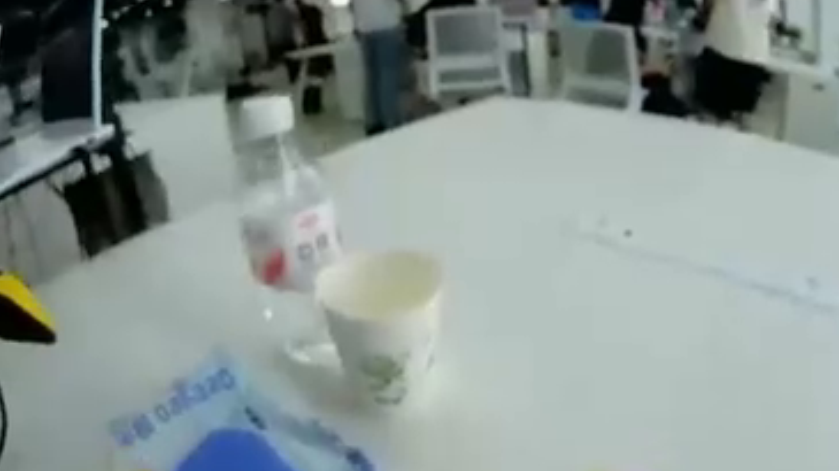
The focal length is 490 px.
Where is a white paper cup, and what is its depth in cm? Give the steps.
Position in the image: (378, 297)
Edges: (379, 253), (379, 403)
Span in pixels = 403 - 253 = 150 px
Actual span ~ 8.7 cm
Distance from the camera = focal length * actual span / span in pixels = 490 * 8.7 / 150 = 28.4 cm
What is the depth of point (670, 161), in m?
0.597
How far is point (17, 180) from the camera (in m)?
0.519
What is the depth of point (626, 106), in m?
2.073
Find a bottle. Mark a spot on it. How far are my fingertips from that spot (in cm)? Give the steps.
Where the fingertips would meet: at (404, 469), depth ~ 12.8 cm
Bottle: at (290, 224), depth ~ 28.4 cm
Ahead = object depth - fingertip depth = 28.4 - 12.8 = 15.6 cm
Right of the fingertips ~ -5.4 cm
Down from the fingertips ~ -8.3 cm
Total distance = sqrt(ahead**2 + right**2 + down**2) = sqrt(15.6**2 + (-5.4)**2 + (-8.3)**2) = 18.5 cm
